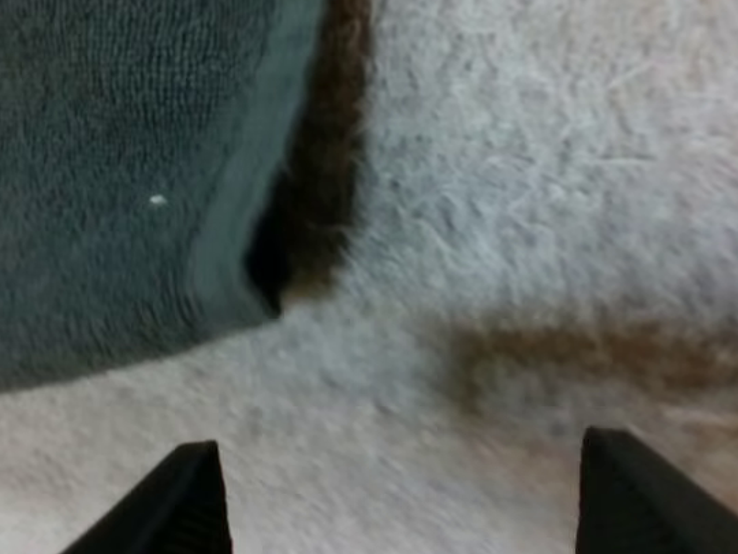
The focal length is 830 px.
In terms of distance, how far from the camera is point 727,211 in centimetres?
13.7

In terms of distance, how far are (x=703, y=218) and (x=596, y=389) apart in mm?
35

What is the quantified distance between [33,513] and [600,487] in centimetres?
19.3

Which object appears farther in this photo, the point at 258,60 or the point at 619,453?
the point at 258,60

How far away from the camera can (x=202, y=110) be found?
0.184 m

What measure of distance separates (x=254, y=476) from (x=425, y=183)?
0.278ft

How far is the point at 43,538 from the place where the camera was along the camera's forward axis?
0.249m

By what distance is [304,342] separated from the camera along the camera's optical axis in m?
0.186

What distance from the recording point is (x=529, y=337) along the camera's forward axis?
15.7cm

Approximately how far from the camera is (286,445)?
7.60 inches

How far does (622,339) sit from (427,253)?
0.135ft

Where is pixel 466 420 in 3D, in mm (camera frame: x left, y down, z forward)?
(-20, 29, 167)

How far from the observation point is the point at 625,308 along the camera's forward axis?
5.78 inches

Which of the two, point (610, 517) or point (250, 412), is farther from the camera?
point (250, 412)

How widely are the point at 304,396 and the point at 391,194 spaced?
0.052 meters

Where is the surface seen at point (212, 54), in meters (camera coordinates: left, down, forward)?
(0.034, -0.048, 0.182)

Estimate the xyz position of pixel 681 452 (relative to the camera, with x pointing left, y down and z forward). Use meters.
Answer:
(-0.054, 0.030, 0.145)

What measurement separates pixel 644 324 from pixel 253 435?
9.7cm

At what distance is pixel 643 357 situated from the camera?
0.480 feet

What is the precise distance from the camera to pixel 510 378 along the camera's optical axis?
16.0 cm
